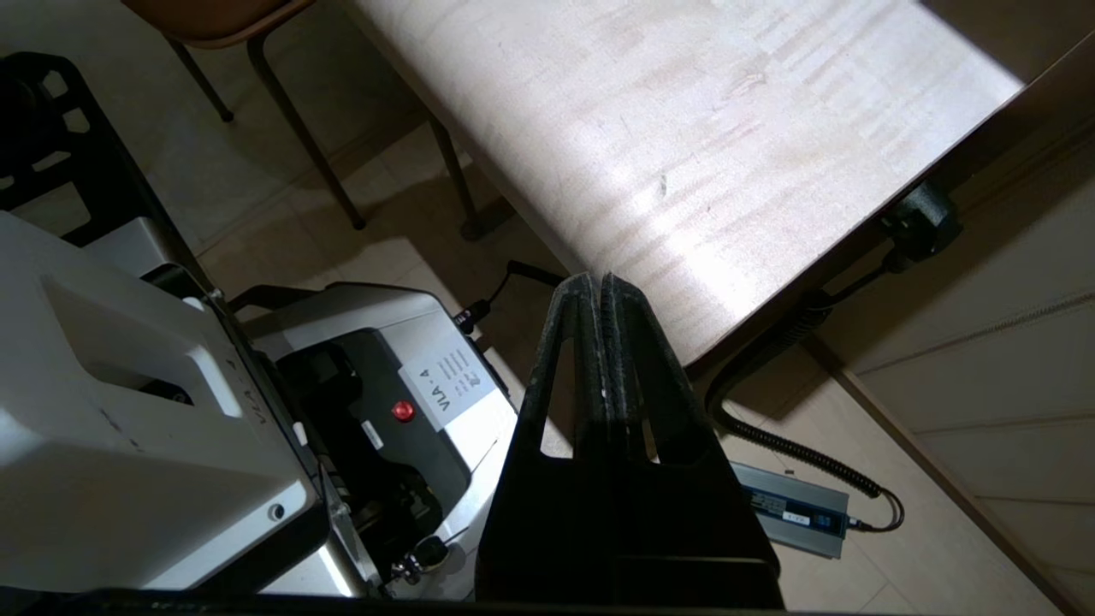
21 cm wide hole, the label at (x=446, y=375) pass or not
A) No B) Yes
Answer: B
